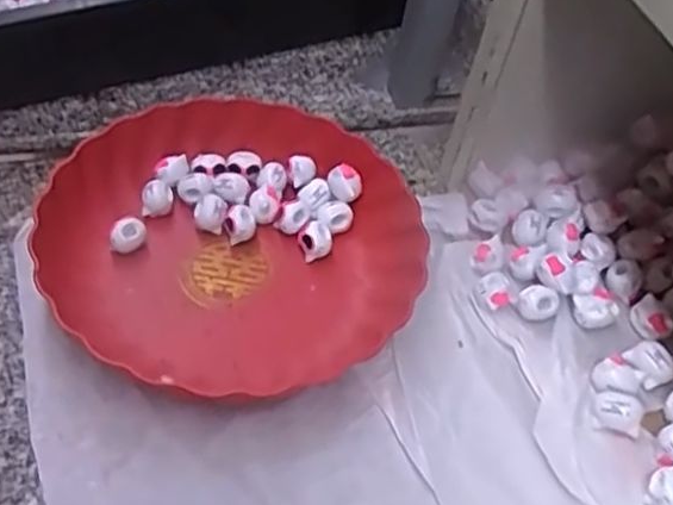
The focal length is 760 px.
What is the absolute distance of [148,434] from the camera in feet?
1.400

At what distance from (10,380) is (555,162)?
40.0 centimetres

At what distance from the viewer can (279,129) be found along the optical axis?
563mm

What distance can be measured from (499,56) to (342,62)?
0.214 metres

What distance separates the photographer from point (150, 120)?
545 mm

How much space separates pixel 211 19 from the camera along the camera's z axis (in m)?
0.615

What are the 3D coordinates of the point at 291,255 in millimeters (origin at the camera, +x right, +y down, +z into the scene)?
(-34, 2, 536)

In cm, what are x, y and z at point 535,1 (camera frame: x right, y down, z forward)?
(11.7, -15.1, 47.8)

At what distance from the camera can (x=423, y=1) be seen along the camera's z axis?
595 millimetres

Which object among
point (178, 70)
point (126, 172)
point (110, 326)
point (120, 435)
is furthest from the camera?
point (178, 70)

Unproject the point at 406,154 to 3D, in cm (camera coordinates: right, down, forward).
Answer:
(5.3, -7.9, 62.7)

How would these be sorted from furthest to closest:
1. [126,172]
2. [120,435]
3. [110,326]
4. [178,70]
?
[178,70], [126,172], [110,326], [120,435]

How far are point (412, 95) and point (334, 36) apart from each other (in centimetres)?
10.5

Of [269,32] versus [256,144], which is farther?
[269,32]

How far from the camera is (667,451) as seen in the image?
443mm

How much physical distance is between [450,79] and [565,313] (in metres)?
0.239

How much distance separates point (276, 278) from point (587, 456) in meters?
0.216

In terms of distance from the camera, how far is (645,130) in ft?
1.881

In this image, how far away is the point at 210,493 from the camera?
0.414 metres

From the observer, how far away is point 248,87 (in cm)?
65.5

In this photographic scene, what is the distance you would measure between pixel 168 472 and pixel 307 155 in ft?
0.838

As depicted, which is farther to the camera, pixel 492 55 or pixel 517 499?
pixel 492 55

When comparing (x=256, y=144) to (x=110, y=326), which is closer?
(x=110, y=326)
